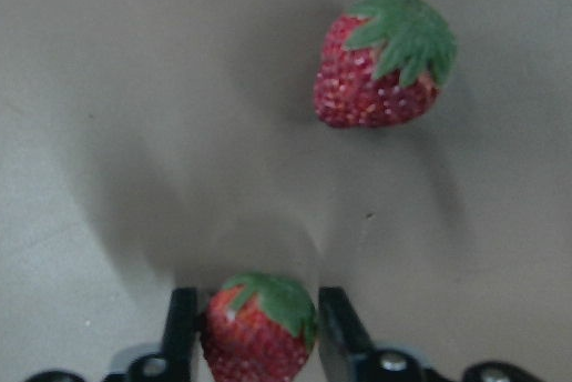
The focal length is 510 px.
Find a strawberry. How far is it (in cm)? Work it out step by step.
Position in the image: (388, 53)
Edges: (322, 58), (453, 58)
Size in the image = 453 - 322 = 131 px
True size: about 3.1 cm
Depth = focal length * true size / size in the image = 510 * 3.1 / 131 = 12.1 cm
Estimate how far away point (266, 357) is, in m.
0.132
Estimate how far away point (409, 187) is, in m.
0.157
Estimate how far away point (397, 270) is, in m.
0.162
